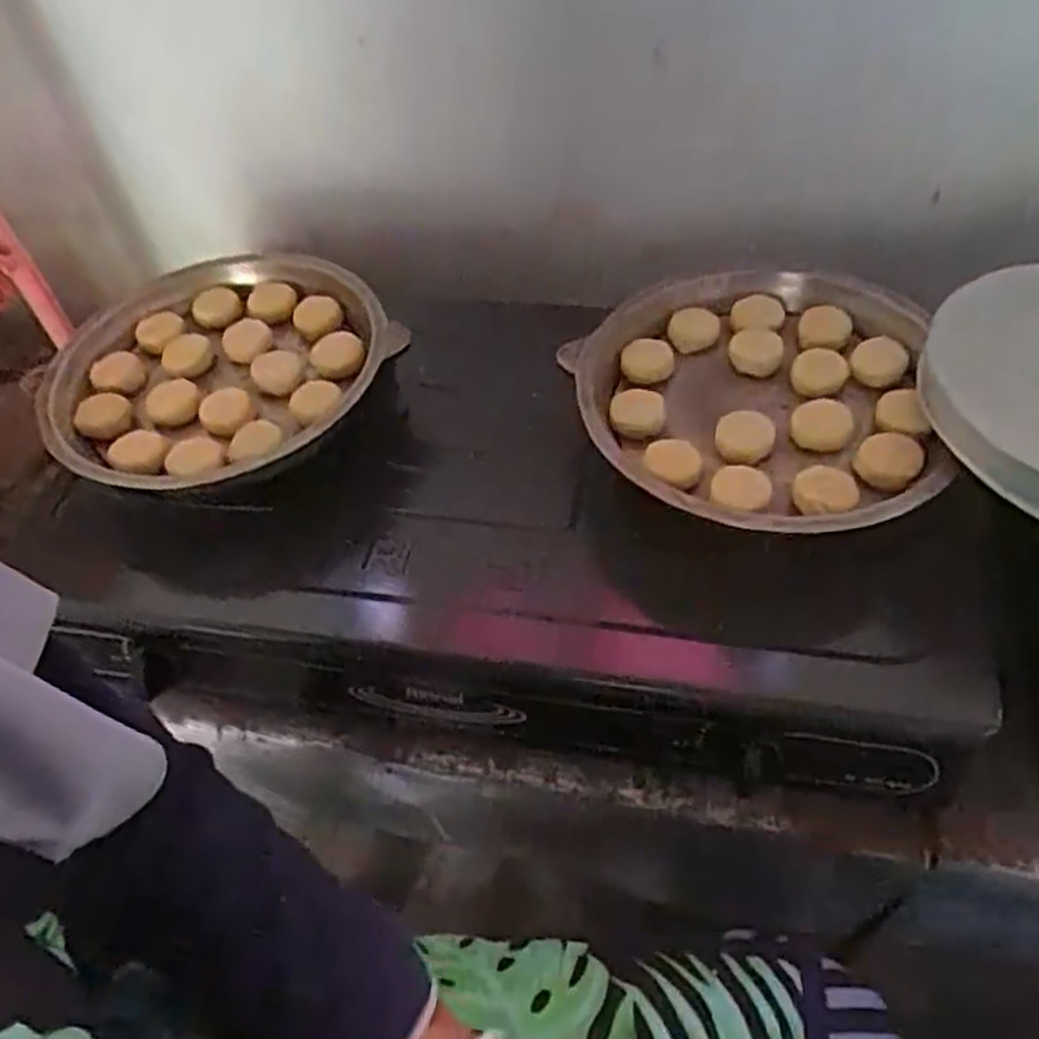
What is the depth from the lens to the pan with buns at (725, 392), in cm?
58.2
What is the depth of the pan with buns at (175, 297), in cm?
65.0
